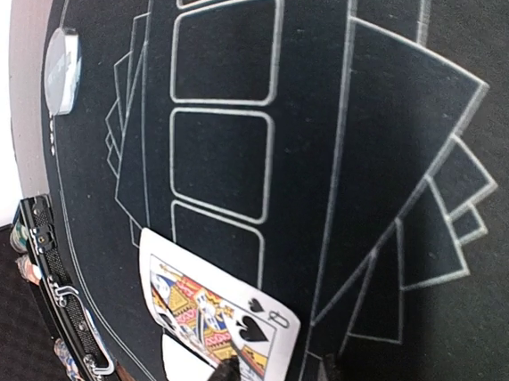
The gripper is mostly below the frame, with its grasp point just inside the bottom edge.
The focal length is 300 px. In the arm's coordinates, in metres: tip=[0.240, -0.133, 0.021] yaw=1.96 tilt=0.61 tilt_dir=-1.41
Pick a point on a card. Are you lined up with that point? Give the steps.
Card: at (222, 318)
Spot straight below the gripper: (293, 358)
Gap right in the image ≈ -0.033 m
Gap up in the image ≈ 0.005 m
Image right, in the arm's axes = (cos(yaw), sin(yaw)) = (cos(1.96), sin(1.96)) = (-0.379, 0.925)
Image up, in the arm's axes = (-sin(yaw), cos(yaw)) = (-0.925, -0.379)
Move = gap right × image right + gap up × image up = -0.033 × (-0.379, 0.925) + 0.005 × (-0.925, -0.379) = (0.008, -0.032) m
Target = tip + move = (0.240, -0.133) + (0.008, -0.032) = (0.248, -0.165) m
Distance to move = √(0.008² + (-0.032)²) = 0.033 m
Lined up (within 0.02 m)? 0.033 ≥ 0.02, so no
